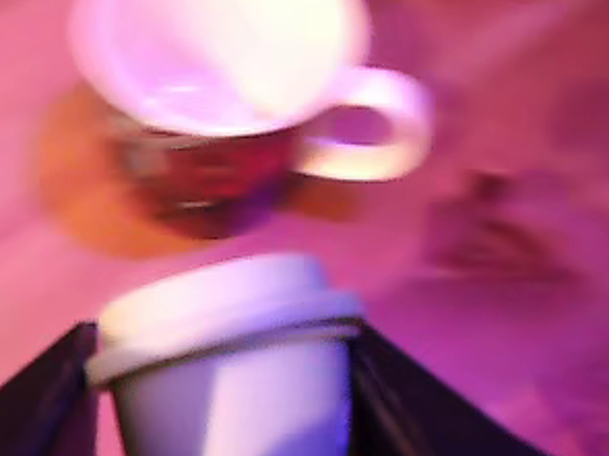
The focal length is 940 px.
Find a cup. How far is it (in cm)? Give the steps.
Pixel: (223, 362)
Opposite edges: (125, 453), (347, 441)
Size in the image = √((347 - 125)² + (453 - 441)²) = 222 px
Actual size ≈ 2.4 cm
Distance from the camera = focal length × actual size / size in the image = 940 × 2.4 / 222 = 10.2 cm
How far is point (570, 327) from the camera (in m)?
0.32
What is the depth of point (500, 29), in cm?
38.9
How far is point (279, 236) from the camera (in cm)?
33.2
